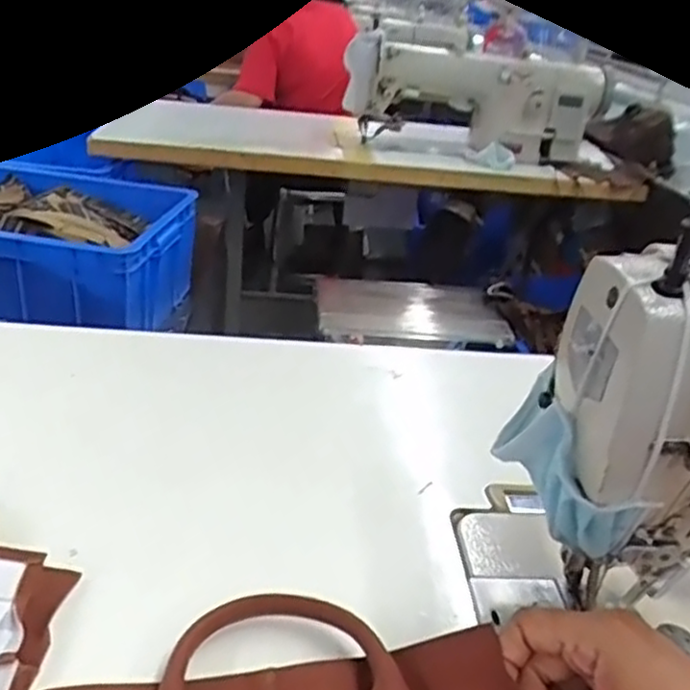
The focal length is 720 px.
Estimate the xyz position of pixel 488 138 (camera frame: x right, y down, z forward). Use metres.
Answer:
(0.315, -0.452, 1.588)

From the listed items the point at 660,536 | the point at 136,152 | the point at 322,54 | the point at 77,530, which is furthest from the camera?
the point at 322,54

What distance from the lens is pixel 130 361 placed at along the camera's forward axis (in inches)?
27.04

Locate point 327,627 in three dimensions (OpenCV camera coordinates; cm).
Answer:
(-1.0, 15.3, 39.3)

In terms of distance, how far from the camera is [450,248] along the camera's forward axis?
170.8 centimetres

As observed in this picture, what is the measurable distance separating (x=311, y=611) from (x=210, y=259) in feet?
5.052

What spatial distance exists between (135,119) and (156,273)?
0.644 m

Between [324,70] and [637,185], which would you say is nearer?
[637,185]

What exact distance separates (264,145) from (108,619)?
1404 millimetres

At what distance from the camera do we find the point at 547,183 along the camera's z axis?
153.9cm

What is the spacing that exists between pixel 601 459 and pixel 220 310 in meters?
1.619

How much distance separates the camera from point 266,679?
0.370 m

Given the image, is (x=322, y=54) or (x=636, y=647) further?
(x=322, y=54)

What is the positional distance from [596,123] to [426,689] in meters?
1.539

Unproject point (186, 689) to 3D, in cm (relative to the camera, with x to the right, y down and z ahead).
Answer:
(-7.8, 17.1, 35.9)

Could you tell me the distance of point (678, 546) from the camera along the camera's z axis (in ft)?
1.263

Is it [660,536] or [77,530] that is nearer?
[660,536]

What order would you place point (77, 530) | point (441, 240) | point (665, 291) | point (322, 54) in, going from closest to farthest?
point (665, 291), point (77, 530), point (441, 240), point (322, 54)

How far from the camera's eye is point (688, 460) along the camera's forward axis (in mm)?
329

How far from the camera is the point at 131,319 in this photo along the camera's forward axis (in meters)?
1.121

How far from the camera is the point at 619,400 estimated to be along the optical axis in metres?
0.330

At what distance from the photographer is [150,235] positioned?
1169 millimetres

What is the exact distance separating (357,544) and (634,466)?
0.194 metres
